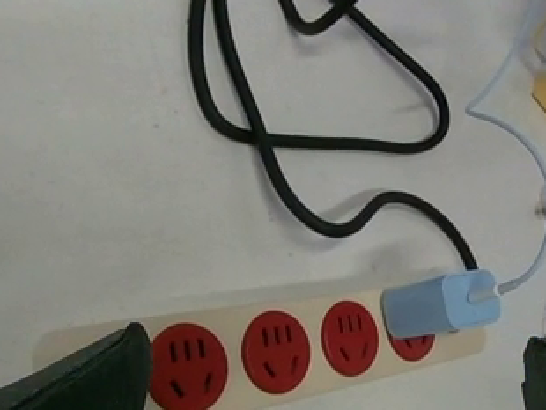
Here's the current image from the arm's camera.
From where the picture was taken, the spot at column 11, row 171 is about 0.287 m away.
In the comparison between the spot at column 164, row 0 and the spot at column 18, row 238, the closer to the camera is the spot at column 18, row 238.
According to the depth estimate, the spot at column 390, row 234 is 0.408 m from the camera.
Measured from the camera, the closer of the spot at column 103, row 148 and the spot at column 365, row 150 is the spot at column 103, row 148.
